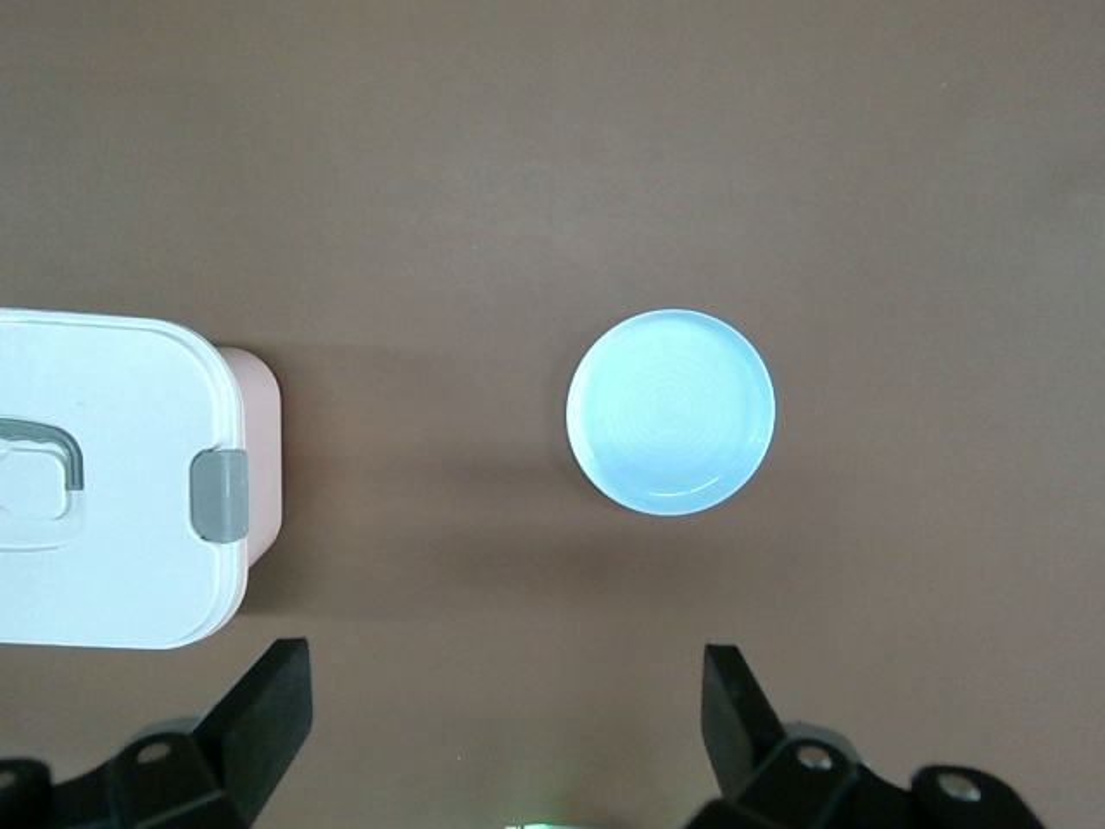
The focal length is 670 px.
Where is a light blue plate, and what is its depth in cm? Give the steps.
Position in the image: (669, 396)
Edges: (596, 486), (744, 338)
Size in pixels = √((744 − 596)² + (486 − 338)²) = 209 px
Real size ≈ 18.5 cm
Depth = focal length × real size ÷ size in pixels = 670 × 18.5 ÷ 209 = 59.3 cm
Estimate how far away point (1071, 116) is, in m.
0.573
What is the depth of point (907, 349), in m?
0.601
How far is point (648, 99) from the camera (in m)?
0.573
